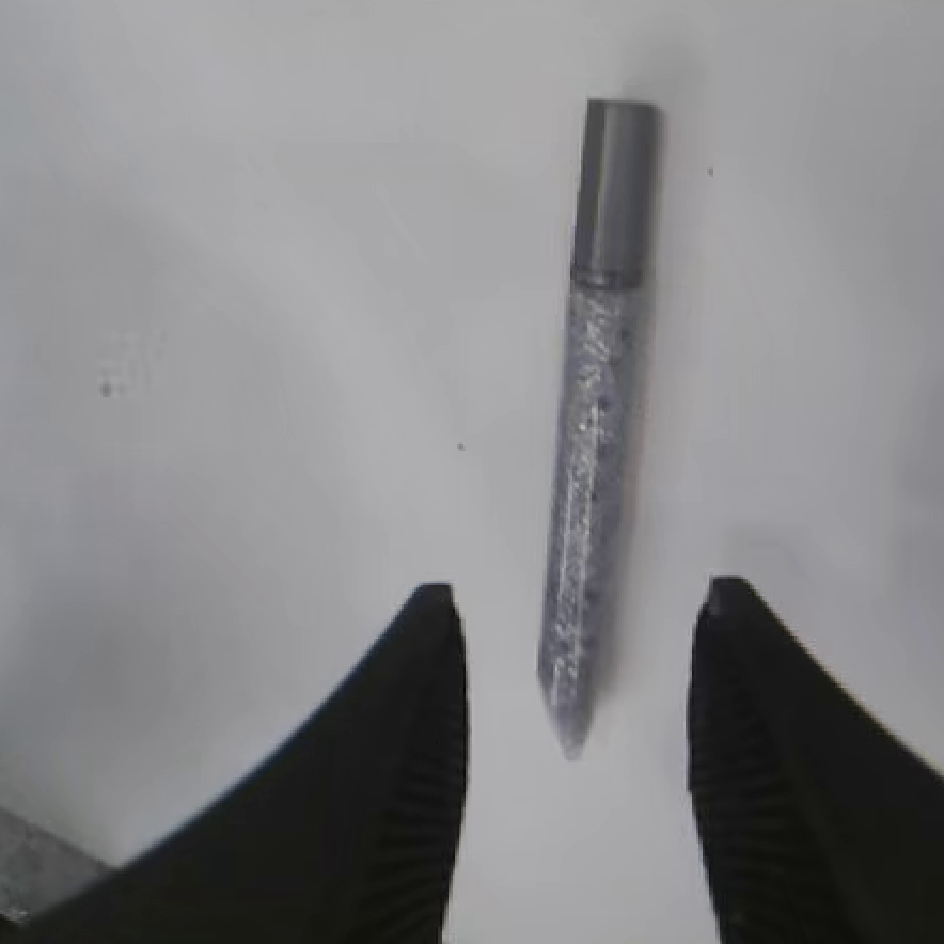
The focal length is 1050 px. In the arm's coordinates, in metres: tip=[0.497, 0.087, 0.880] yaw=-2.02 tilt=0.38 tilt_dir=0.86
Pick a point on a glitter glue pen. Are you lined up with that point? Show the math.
Glitter glue pen: at (594, 432)
Spot straight below the gripper: (730, 380)
Offset right in the picture ≈ -0.023 m
Offset up in the picture ≈ -0.009 m
Picture right, in the arm's axes = (cos(yaw), sin(yaw)) = (cos(-2.02), sin(-2.02)) = (-0.434, -0.901)
Picture up, in the arm's axes = (-sin(yaw), cos(yaw)) = (0.901, -0.434)
Move = offset right * picture right + offset up * picture up = -0.023 * (-0.434, -0.901) + (-0.009) * (0.901, -0.434) = (0.002, 0.025) m
Goal = tip + move = (0.497, 0.087) + (0.002, 0.025) = (0.499, 0.112) m
Distance to move = sqrt(0.002^2 + 0.025^2) = 0.025 m
Lined up (within 0.02 m)? 0.025 >= 0.02, so no
